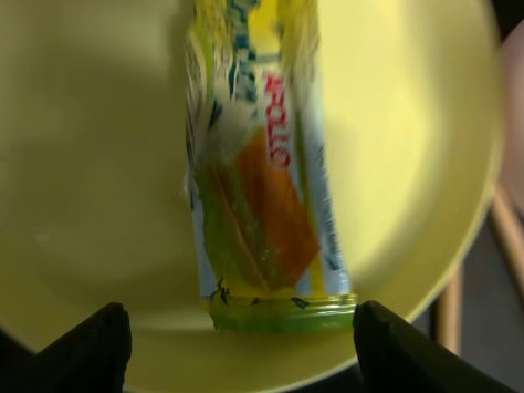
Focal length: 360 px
Q1. In order to align with the plate near (35, 89), should the arm translate left or right?
A1. Left

Q2. Going 3 centimeters along the direction the fingers point: short of the plate near (35, 89) still? (yes/no)
A2. Yes

Q3. In the wrist camera, up or down from the end effector centerline, how far is the plate near (35, 89)?
A3. 5.1 centimeters up

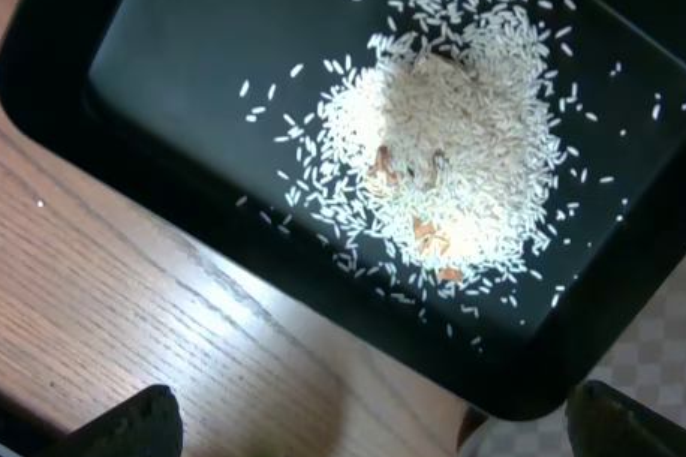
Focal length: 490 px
Q4. In order to align with the black tray near (119, 86), should the arm translate left or right?
A4. Left

Q5. Going 6 centimeters along the direction the fingers point: short of the black tray near (119, 86) still? (yes/no)
A5. Yes

Q6. In the wrist camera, up or down from the end effector centerline, how far is the black tray near (119, 86)?
A6. 3.7 centimeters up

